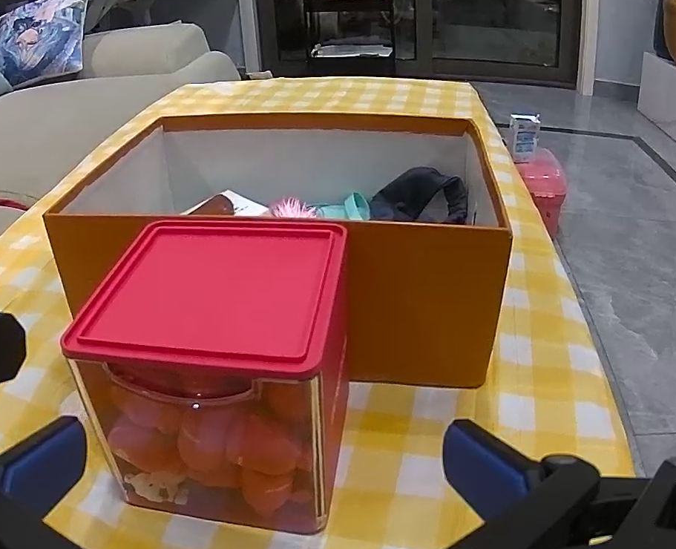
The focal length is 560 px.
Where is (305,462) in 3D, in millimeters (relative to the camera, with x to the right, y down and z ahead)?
(-13, 84, 240)

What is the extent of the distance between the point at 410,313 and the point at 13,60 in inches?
55.79

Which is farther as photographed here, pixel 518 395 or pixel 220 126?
pixel 220 126

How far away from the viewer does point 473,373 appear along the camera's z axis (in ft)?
1.142

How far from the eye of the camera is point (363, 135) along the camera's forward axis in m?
0.484

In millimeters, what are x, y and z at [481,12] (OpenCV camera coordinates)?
(771, -1335, 2576)

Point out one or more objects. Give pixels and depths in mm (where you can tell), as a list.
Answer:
- orange box [424, 303]: 321 mm
- yellow-checked bench [558, 429]: 320 mm
- clear container [217, 377]

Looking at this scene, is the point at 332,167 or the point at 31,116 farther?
the point at 31,116

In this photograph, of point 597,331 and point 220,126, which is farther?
point 597,331

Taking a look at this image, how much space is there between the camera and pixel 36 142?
828 mm

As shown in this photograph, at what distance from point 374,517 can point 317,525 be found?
3.1 cm

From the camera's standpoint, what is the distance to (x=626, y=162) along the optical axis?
5.843ft

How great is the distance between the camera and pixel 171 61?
4.369 feet

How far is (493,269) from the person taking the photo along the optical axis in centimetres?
30.6

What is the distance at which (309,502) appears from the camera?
0.838 feet

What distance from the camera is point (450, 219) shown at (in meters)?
0.483

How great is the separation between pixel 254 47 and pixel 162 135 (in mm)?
2332
